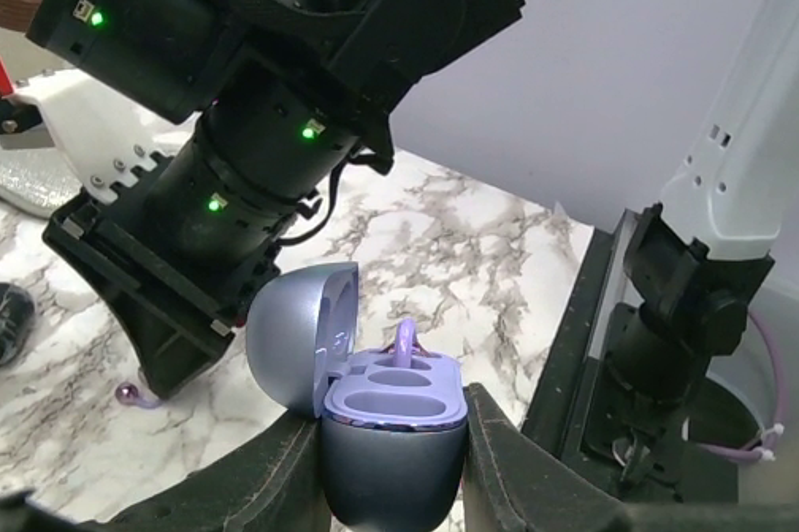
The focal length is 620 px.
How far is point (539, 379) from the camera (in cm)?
48.3
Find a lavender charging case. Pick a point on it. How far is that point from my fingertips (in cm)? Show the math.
Where the fingertips would meet: pixel (399, 399), depth ≈ 14.9 cm
Lavender charging case: pixel (395, 423), depth ≈ 10.5 cm
Ahead = object depth - fingertip depth = 10.5 - 14.9 = -4.4 cm
Right of the fingertips ≈ 0.1 cm
Down from the fingertips ≈ -0.1 cm
Total distance = √(ahead² + right² + down²) = √((-4.4)² + 0.1² + (-0.1)²) = 4.4 cm
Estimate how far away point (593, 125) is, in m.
0.695
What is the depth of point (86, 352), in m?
0.393
